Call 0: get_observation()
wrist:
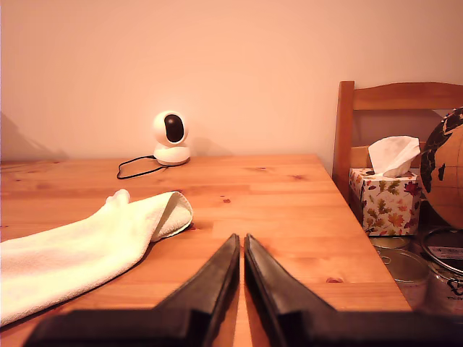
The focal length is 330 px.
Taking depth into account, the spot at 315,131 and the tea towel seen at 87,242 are 65.2 centimeters apart.
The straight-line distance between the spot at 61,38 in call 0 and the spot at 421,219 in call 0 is 97.4 centimeters.
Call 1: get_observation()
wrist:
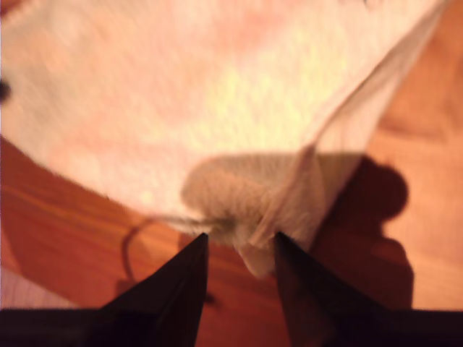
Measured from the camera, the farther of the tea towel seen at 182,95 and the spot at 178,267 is the tea towel seen at 182,95.
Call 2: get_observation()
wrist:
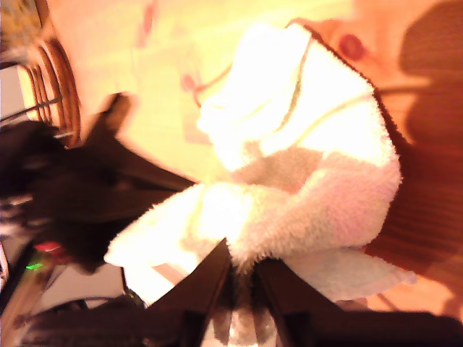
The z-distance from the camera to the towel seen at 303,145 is 19.0 centimeters.
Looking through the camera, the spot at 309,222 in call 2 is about 11.3 centimeters away.
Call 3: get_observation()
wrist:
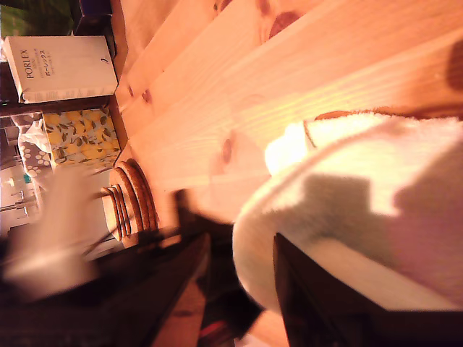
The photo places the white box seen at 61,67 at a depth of 56.7 centimeters.
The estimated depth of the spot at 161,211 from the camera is 55.4 centimeters.
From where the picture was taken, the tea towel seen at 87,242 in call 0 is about 43.0 centimeters away.
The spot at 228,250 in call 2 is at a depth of 11.2 centimeters.
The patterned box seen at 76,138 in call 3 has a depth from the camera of 65.7 centimeters.
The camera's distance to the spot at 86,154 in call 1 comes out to 19.5 centimeters.
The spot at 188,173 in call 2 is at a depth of 33.5 centimeters.
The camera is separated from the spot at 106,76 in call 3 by 60.5 centimeters.
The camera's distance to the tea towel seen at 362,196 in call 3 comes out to 19.6 centimeters.
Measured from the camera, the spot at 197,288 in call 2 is 8.8 centimeters away.
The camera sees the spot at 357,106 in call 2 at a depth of 16.5 centimeters.
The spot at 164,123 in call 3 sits 46.4 centimeters from the camera.
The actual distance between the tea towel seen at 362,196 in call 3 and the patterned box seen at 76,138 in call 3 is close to 61.0 centimeters.
